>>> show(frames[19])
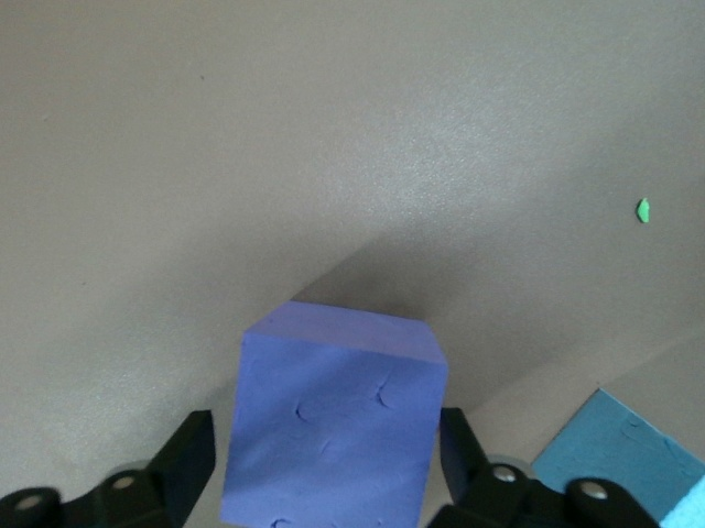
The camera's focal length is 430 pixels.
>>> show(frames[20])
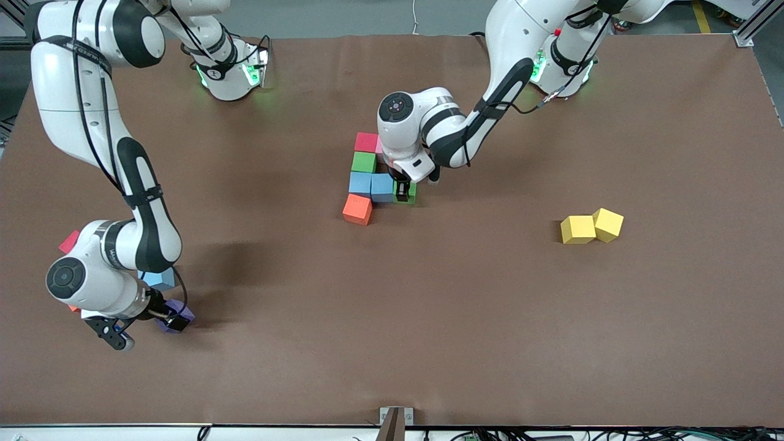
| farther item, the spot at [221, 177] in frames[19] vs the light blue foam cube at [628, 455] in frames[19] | spot at [221, 177] in frames[19] |
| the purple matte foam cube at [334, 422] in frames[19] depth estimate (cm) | 12.3 |
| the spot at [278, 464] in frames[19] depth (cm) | 12.5 |
